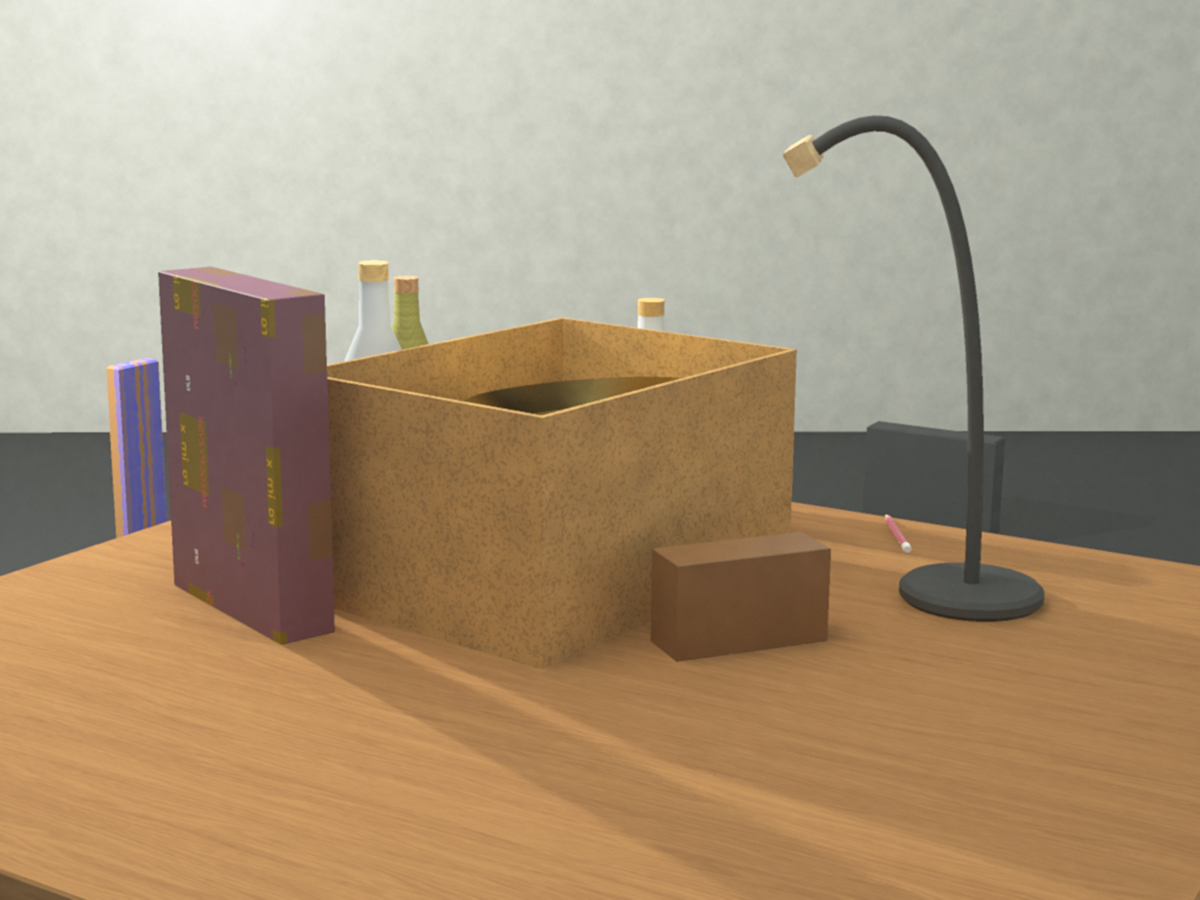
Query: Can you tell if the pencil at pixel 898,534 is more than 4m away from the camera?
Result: No.
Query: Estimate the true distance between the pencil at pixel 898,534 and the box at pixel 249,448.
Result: 0.71m.
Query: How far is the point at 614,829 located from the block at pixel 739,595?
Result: 0.37m.
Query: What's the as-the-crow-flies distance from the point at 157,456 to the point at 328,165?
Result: 1.68m.
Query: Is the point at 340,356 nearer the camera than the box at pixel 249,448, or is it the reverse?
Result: The box at pixel 249,448.
